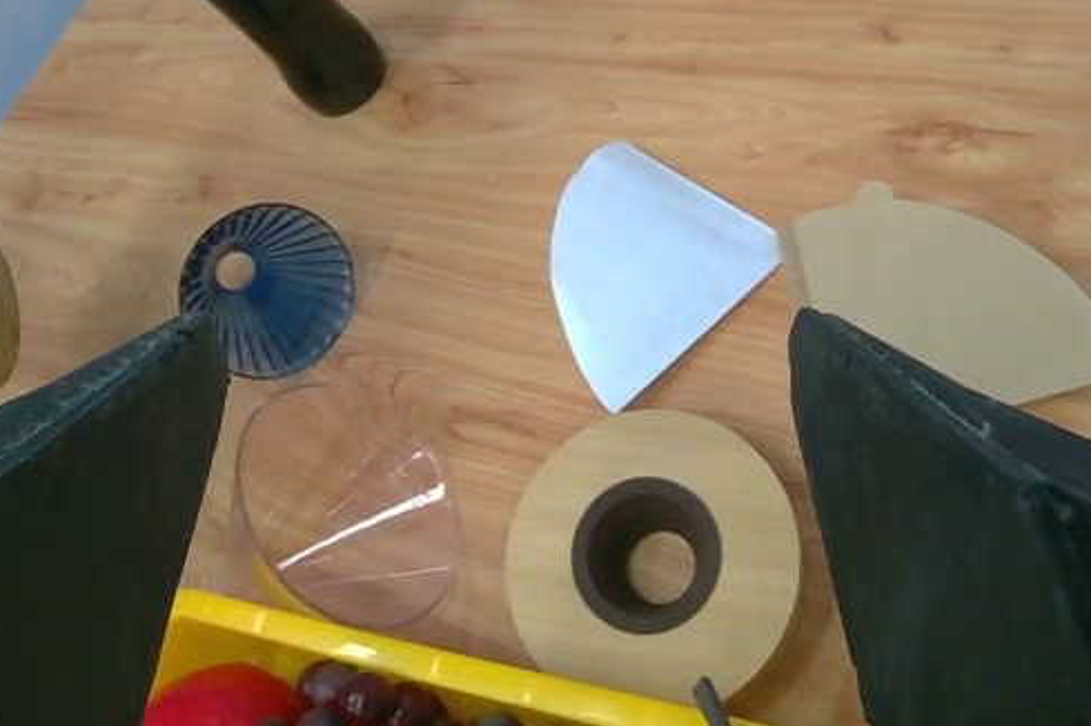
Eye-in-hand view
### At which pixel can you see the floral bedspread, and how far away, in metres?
I can't answer that: there isn't a floral bedspread in the photo.

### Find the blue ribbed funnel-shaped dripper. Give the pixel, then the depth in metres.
column 266, row 288, 0.529 meters

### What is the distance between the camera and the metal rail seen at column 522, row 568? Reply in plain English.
I can't see the metal rail here.

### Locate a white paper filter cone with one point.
column 655, row 261

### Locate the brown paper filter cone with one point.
column 956, row 295

